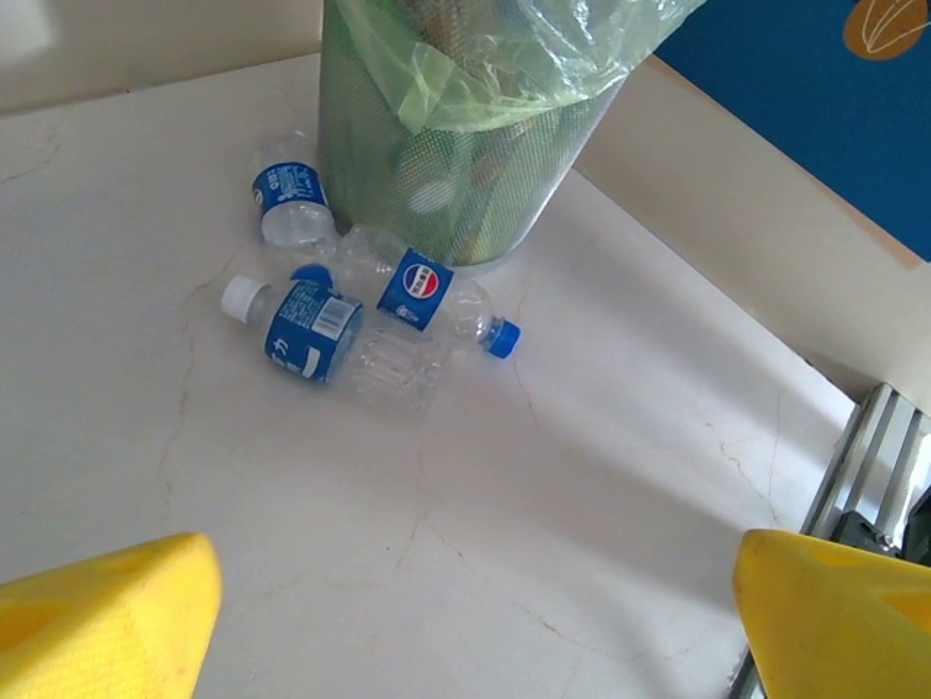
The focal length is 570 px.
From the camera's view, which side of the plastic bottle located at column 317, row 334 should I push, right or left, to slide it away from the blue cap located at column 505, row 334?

Right.

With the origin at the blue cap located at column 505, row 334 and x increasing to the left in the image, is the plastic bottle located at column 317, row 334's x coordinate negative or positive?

Positive.

